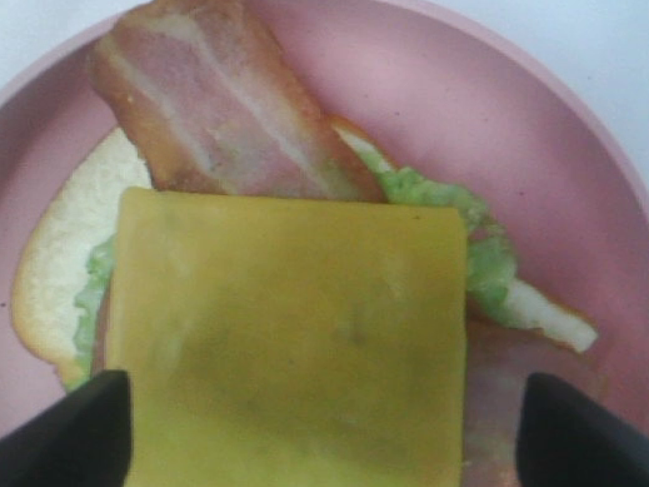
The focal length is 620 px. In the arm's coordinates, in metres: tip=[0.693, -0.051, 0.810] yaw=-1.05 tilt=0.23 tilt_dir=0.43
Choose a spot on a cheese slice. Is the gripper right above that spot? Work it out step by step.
Cheese slice: pixel (286, 332)
Spot straight below the gripper: (323, 374)
Gap right in the image ≈ -0.008 m
Gap up in the image ≈ 0.010 m
Image right, in the arm's axes = (cos(yaw), sin(yaw)) = (cos(-1.05), sin(-1.05)) = (0.498, -0.867)
Image up, in the arm's axes = (-sin(yaw), cos(yaw)) = (0.867, 0.498)
Move = gap right * image right + gap up * image up = -0.008 * (0.498, -0.867) + 0.010 * (0.867, 0.498) = (0.005, 0.012) m
New position = tip + move = (0.693, -0.051) + (0.005, 0.012) = (0.698, -0.039) m
Length of the move = sqrt(0.005^2 + 0.012^2) = 0.013 m
Lined up (within 0.02 m)? 0.013 < 0.02, so yes
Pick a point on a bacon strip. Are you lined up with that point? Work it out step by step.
Bacon strip: pixel (193, 75)
Spot straight below the gripper: (323, 374)
Gap right in the image ≈ -0.031 m
Gap up in the image ≈ 0.069 m
Image right, in the arm's axes = (cos(yaw), sin(yaw)) = (cos(-1.05), sin(-1.05)) = (0.498, -0.867)
Image up, in the arm's axes = (-sin(yaw), cos(yaw)) = (0.867, 0.498)
Move = gap right * image right + gap up * image up = -0.031 * (0.498, -0.867) + 0.069 * (0.867, 0.498) = (0.044, 0.061) m
New position = tip + move = (0.693, -0.051) + (0.044, 0.061) = (0.737, 0.010) m
Length of the move = sqrt(0.044^2 + 0.061^2) = 0.075 m
Lined up (within 0.02 m)? 0.075 >= 0.02, so no
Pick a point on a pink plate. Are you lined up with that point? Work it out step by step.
Pink plate: pixel (450, 98)
Spot straight below the gripper: (323, 374)
Gap right in the image ≈ 0.037 m
Gap up in the image ≈ 0.068 m
Image right, in the arm's axes = (cos(yaw), sin(yaw)) = (cos(-1.05), sin(-1.05)) = (0.498, -0.867)
Image up, in the arm's axes = (-sin(yaw), cos(yaw)) = (0.867, 0.498)
Move = gap right * image right + gap up * image up = 0.037 * (0.498, -0.867) + 0.068 * (0.867, 0.498) = (0.077, 0.002) m
New position = tip + move = (0.693, -0.051) + (0.077, 0.002) = (0.770, -0.049) m
Length of the move = sqrt(0.077^2 + 0.002^2) = 0.077 m
Lined up (within 0.02 m)? 0.077 >= 0.02, so no
